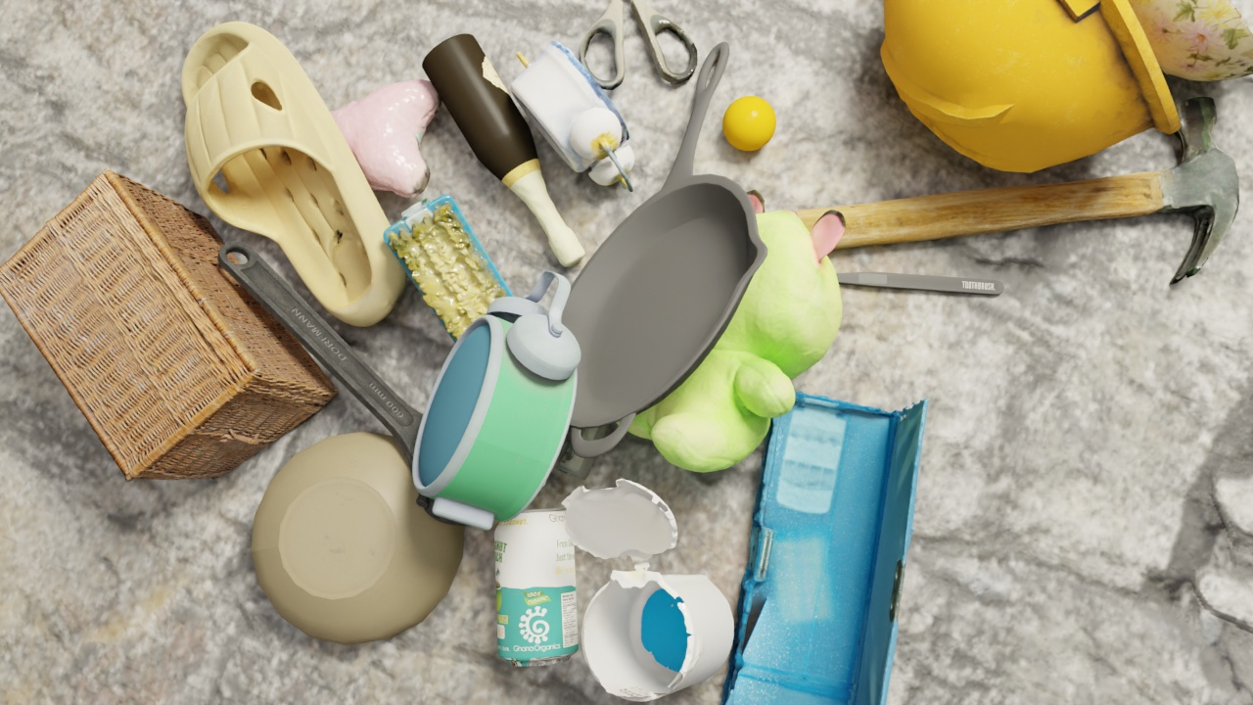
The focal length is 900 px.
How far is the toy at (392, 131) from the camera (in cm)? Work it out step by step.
Edge pixels: (408, 80), (408, 198)
Actual size ≈ 8.9 cm
Size in pixels = 198 − 80 = 118 px
Distance from the camera = focal length × actual size / size in pixels = 900 × 8.9 / 118 = 67.9 cm
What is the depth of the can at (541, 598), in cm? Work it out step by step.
Edge pixels: (533, 509), (538, 665)
Actual size ≈ 10.7 cm
Size in pixels = √((538 − 533)² + (665 − 509)²) = 156 px
Distance from the camera = focal length × actual size / size in pixels = 900 × 10.7 / 156 = 61.7 cm
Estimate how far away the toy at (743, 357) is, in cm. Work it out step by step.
Edge pixels: (835, 211), (682, 469)
Actual size ≈ 20.4 cm
Size in pixels = √((835 − 682)² + (469 − 211)²) = 300 px
Distance from the camera = focal length × actual size / size in pixels = 900 × 20.4 / 300 = 61.2 cm
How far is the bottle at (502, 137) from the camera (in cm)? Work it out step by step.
Edge pixels: (441, 43), (577, 264)
Actual size ≈ 19.4 cm
Size in pixels = √((577 − 441)² + (264 − 43)²) = 259 px
Distance from the camera = focal length × actual size / size in pixels = 900 × 19.4 / 259 = 67.4 cm
